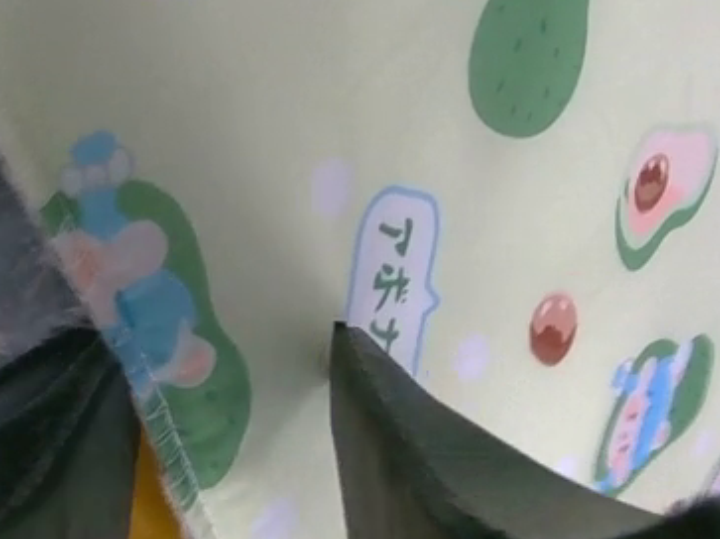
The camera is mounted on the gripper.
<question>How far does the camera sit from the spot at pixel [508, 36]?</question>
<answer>Approximately 15.7 cm</answer>
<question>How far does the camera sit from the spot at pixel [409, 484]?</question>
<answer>Approximately 8.5 cm</answer>
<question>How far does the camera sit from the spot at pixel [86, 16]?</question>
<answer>Approximately 9.9 cm</answer>
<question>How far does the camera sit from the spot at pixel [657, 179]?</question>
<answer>Approximately 21.0 cm</answer>
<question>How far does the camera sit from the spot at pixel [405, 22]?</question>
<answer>Approximately 13.7 cm</answer>
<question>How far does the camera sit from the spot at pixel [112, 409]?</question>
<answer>Approximately 10.2 cm</answer>
